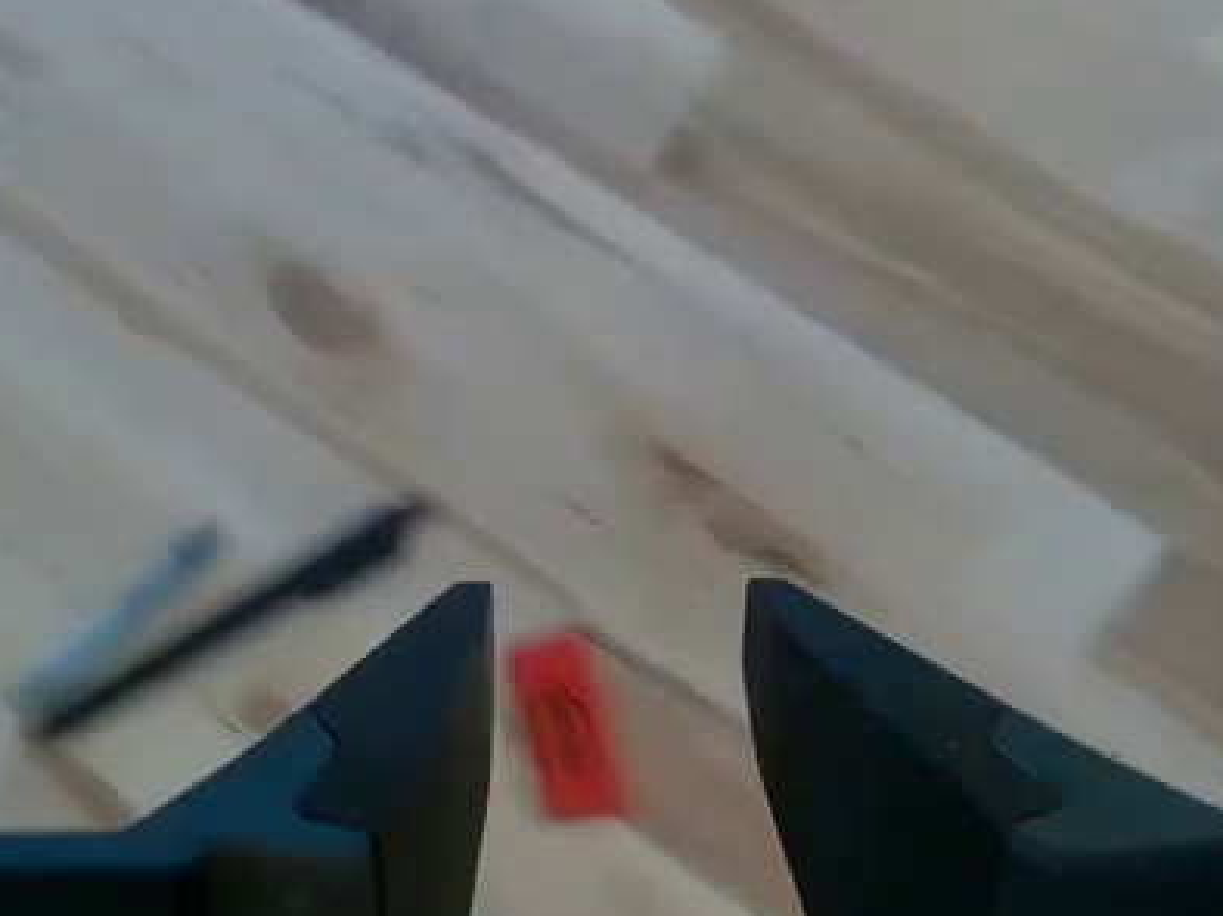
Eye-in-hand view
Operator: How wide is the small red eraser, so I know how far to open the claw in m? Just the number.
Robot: 0.025
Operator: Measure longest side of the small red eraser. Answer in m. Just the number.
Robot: 0.050
